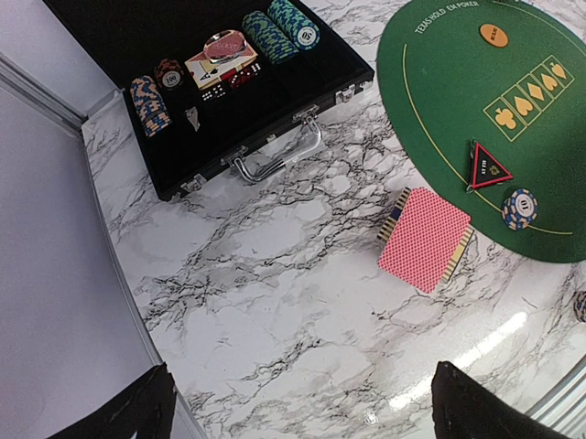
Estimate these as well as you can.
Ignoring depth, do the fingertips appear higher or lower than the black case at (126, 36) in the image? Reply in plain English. In the image, the fingertips appear lower than the black case at (126, 36).
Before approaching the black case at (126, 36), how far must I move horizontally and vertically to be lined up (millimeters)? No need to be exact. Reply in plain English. To face the black case head-on, the hand should translate 227 millimeters left and 184 millimeters up.
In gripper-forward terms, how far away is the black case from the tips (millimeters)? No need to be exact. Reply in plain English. Along the tool axis, the black case sits beyond the tool tip by 321 millimeters.
